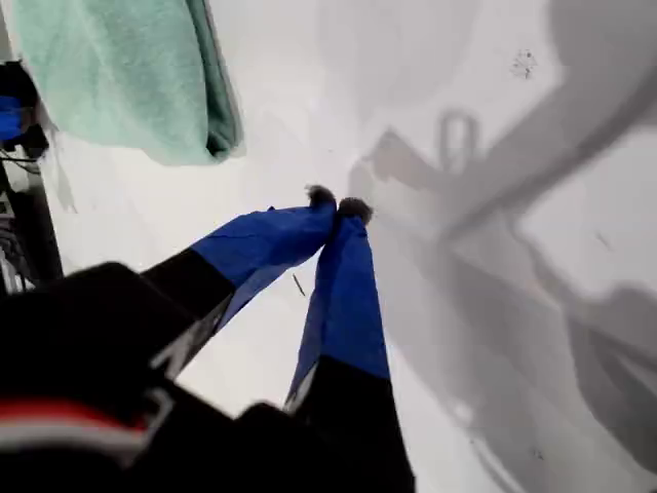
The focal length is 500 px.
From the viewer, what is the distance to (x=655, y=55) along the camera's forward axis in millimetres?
107

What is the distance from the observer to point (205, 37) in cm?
21.2

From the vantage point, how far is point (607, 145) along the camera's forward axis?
12.0 cm

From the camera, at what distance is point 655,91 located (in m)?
0.11

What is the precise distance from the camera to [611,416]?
0.454ft

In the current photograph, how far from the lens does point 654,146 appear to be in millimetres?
113

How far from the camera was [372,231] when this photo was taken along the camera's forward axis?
0.18m

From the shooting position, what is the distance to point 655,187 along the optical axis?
115 millimetres

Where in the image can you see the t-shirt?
(122, 71)
